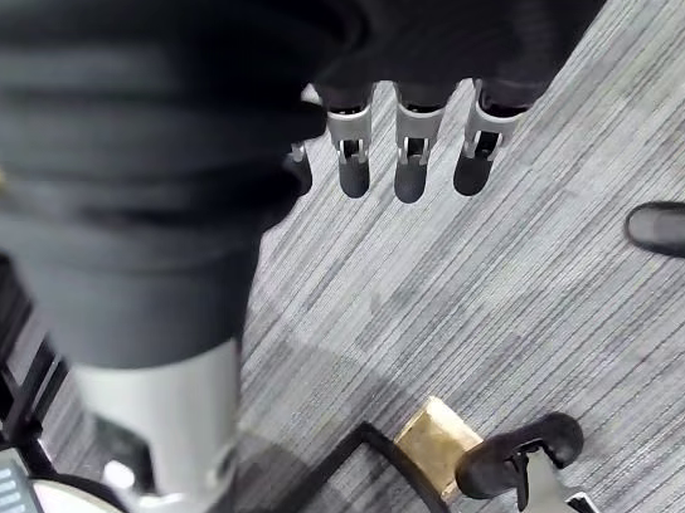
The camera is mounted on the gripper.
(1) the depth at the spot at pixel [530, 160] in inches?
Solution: It's roughly 23.1 in from the lens.
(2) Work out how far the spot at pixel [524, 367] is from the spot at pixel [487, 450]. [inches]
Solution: Looks like 5.2 in.
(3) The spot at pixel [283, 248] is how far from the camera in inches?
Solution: About 29.6 in.
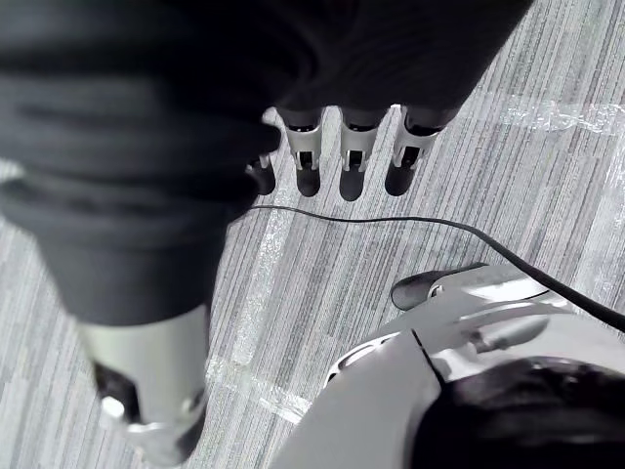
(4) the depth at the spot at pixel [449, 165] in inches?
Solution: It's roughly 21.3 in from the lens.
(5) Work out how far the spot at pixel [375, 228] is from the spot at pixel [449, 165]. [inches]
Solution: Looks like 6.8 in.
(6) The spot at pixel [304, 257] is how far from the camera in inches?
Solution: About 24.2 in.
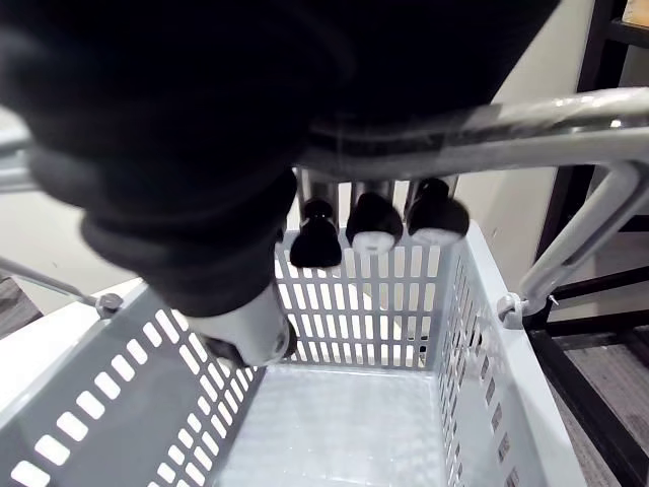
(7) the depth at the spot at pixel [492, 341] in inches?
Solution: It's roughly 6.5 in from the lens.
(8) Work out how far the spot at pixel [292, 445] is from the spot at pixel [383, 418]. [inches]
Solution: Looks like 3.9 in.
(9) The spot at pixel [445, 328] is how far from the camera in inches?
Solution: About 11.3 in.
